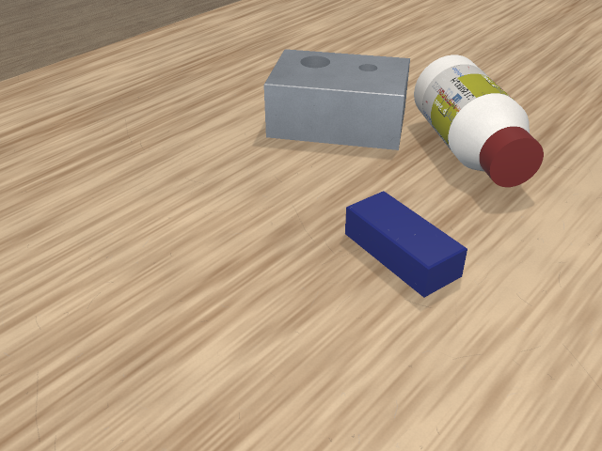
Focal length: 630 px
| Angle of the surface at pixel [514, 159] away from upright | 0° |
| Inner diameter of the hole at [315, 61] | 1.9 centimetres |
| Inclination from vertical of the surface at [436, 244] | 90° |
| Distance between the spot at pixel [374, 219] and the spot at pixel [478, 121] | 9.0 centimetres |
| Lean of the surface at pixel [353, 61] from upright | 90° |
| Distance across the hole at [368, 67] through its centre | 1.2 centimetres |
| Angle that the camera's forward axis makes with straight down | 53° |
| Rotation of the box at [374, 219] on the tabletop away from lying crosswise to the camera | 55° |
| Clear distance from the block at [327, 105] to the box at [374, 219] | 7.2 centimetres |
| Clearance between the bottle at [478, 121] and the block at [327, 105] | 0.5 centimetres |
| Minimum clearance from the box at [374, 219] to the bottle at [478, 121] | 5.5 centimetres |
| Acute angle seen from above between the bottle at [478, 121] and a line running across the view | 78° |
